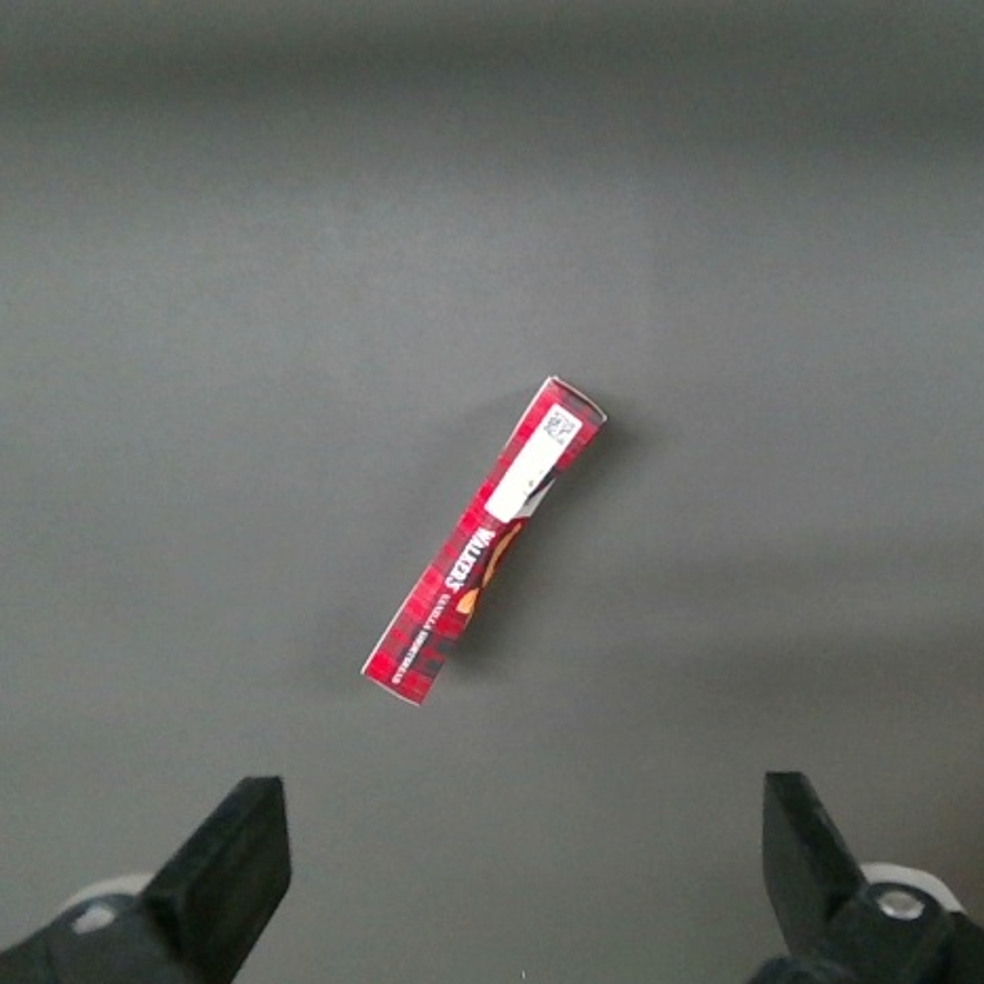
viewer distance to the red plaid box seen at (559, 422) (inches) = 18.8
